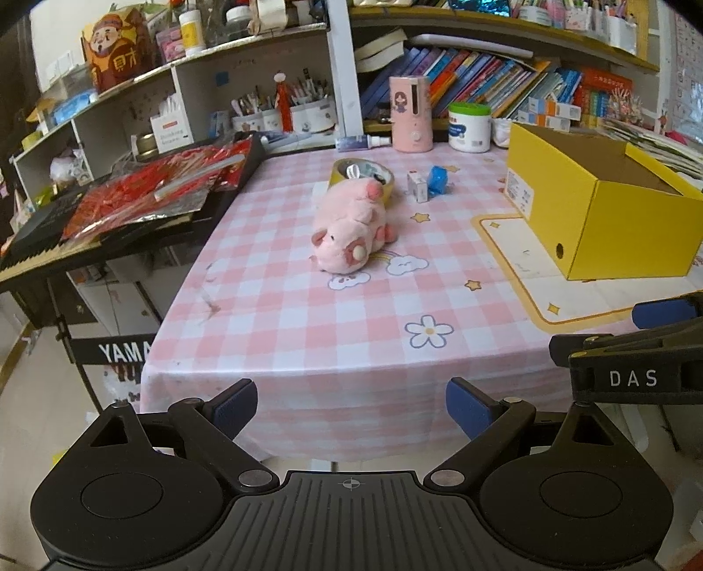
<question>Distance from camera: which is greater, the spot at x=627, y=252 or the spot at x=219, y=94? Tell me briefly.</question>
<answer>The spot at x=219, y=94 lies farther out.</answer>
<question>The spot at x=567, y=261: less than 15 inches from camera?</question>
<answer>Yes.</answer>
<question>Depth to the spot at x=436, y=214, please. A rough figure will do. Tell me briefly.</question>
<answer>Its depth is about 16 inches.</answer>
